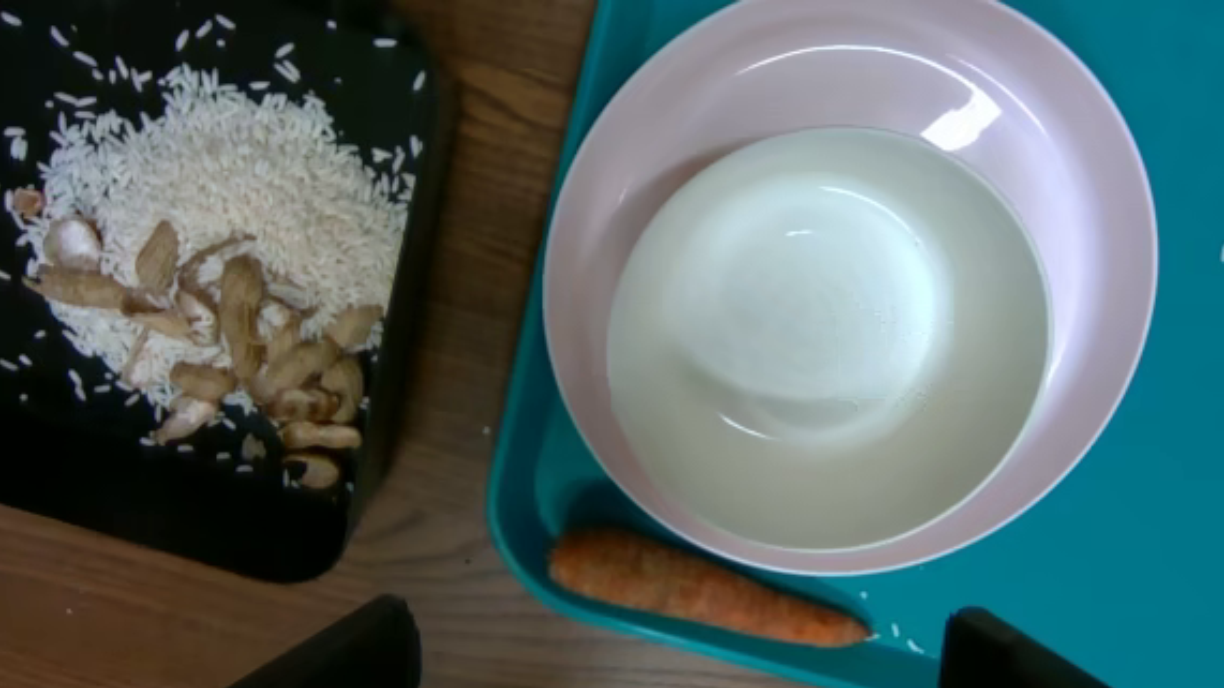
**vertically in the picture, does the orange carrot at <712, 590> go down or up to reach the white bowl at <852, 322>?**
up

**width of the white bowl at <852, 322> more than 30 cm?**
No.

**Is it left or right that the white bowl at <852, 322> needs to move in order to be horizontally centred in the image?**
left

